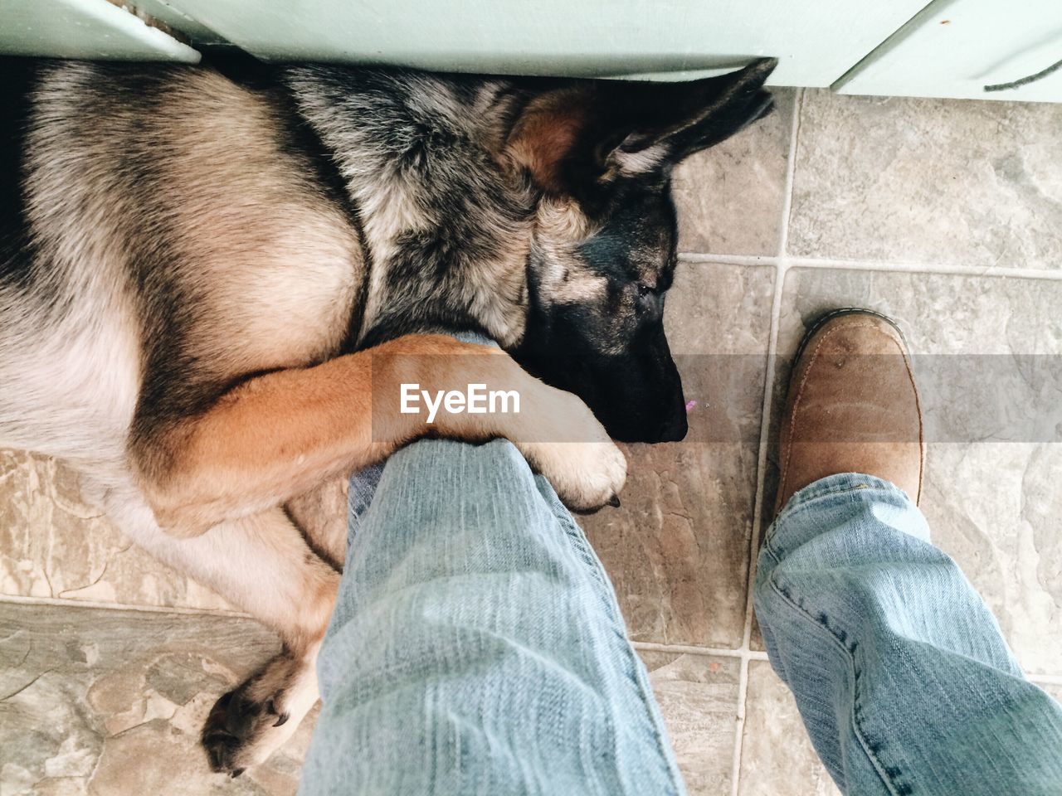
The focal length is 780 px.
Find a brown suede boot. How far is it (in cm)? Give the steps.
Pixel: (850, 405)
Edges: (845, 471), (861, 310)
Apparent size = √((861 − 845)² + (471 − 310)²) = 162 px
Real size ≈ 12.2 cm
Depth = focal length × real size / apparent size = 780 × 12.2 / 162 = 58.7 cm
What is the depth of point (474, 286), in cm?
48.5
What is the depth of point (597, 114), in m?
0.436
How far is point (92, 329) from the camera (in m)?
0.459
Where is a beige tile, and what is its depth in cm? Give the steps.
Pixel: (694, 480)
Edges: (663, 643), (733, 266)
Apparent size = √((733 − 663)² + (643 − 266)²) = 383 px
Real size ≈ 29.6 cm
Depth = focal length × real size / apparent size = 780 × 29.6 / 383 = 60.3 cm
